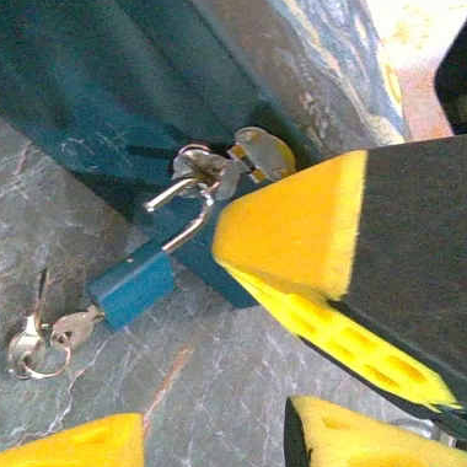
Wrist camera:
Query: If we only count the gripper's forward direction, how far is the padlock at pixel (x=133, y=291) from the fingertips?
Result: About 0.055m.
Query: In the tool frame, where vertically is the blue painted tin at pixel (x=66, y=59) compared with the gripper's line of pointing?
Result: Up by 0.061m.
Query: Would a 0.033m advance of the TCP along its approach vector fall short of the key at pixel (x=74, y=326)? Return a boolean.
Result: True
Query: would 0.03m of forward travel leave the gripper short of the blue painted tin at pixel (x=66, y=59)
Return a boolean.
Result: True
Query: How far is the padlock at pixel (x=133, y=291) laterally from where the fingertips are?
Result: Left by 0.024m.
